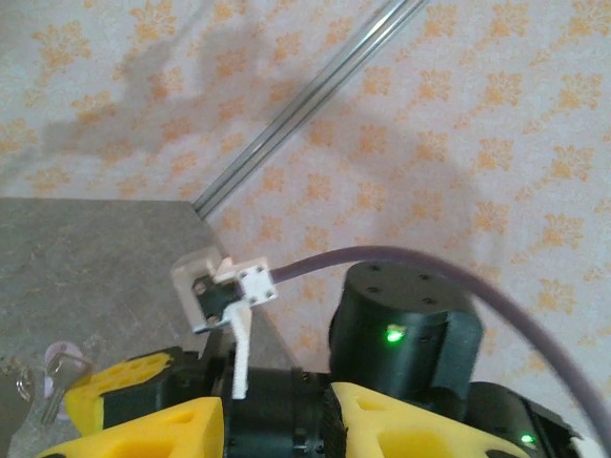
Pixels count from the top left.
**Tell me the sideways distance I'd have to cover to line up with the key. Answer in a sentence.**
The left/right displacement of the key relative to the tool tip is 12.3 centimetres to the left.

**Estimate depth: the key. Answer in a sentence.**
Relative to the camera, the key sits at a depth of 24.4 centimetres.

